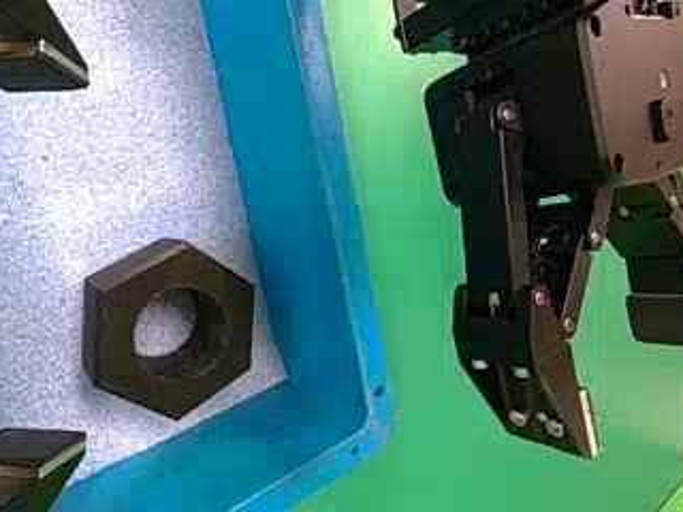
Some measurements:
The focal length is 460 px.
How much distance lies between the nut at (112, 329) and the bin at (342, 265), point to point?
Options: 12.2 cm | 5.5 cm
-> 12.2 cm
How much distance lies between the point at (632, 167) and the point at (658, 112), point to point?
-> 2.0 cm.
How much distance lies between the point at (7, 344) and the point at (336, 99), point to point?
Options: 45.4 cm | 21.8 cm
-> 21.8 cm
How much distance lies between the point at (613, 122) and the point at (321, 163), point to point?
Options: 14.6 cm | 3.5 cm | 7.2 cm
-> 14.6 cm
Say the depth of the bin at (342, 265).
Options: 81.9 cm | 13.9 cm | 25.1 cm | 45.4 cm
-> 25.1 cm
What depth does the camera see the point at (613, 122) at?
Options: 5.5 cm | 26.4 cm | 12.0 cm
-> 12.0 cm
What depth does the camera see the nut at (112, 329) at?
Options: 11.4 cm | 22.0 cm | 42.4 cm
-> 22.0 cm
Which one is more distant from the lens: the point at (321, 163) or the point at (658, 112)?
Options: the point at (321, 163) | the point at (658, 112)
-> the point at (321, 163)
